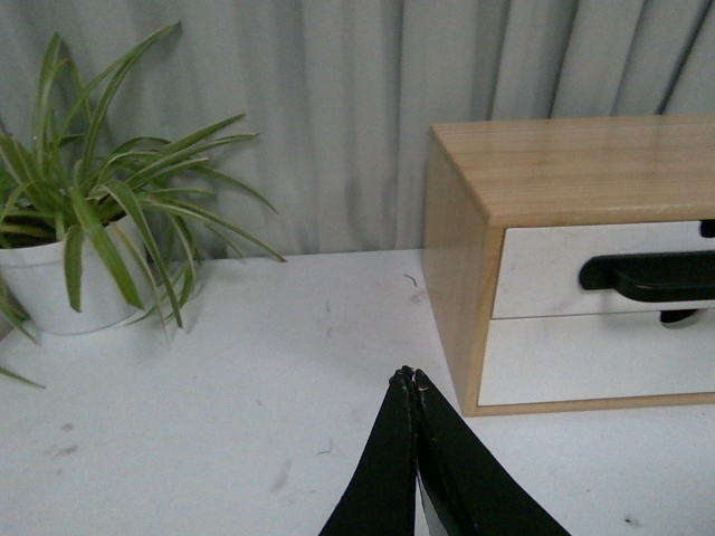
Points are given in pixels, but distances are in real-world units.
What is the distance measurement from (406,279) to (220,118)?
0.319 metres

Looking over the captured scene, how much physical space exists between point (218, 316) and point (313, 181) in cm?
21.9

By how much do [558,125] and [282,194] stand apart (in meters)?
0.357

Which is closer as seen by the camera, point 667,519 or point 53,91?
point 667,519

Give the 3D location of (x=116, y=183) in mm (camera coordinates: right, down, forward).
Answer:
(-242, -91, 445)

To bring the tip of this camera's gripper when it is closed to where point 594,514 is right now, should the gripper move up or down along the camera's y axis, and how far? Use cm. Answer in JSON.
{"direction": "down", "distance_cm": 16.1}

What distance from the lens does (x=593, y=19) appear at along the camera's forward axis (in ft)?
1.617

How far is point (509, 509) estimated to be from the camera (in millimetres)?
62

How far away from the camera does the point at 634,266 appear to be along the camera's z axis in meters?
0.318

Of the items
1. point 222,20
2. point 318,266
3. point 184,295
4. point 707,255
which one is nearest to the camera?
point 707,255

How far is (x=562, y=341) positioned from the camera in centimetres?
36.6

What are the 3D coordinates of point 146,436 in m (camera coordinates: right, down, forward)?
(-0.193, 0.148, 0.405)

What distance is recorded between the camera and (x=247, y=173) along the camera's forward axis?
1.961 ft

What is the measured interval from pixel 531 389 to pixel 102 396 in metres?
0.416

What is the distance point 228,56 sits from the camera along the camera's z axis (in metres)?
0.516

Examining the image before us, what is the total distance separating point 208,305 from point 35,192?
0.728 feet

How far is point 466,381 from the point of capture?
1.288 feet

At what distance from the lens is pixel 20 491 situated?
14.18 inches

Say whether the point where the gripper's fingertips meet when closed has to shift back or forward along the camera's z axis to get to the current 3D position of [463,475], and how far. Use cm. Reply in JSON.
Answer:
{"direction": "back", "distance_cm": 3.4}

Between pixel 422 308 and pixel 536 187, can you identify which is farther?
pixel 422 308

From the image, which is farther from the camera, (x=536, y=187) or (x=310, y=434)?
(x=310, y=434)

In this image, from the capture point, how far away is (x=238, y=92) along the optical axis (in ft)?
1.769

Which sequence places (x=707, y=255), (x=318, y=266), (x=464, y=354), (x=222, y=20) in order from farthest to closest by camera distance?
(x=318, y=266) > (x=222, y=20) > (x=464, y=354) > (x=707, y=255)

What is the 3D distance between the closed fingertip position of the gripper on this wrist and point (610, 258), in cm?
28.5

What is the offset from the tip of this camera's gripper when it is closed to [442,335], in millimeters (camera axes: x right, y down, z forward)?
(86, 46, 392)

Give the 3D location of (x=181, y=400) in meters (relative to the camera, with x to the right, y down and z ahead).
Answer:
(-0.175, 0.125, 0.441)

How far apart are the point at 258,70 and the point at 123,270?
0.280 m
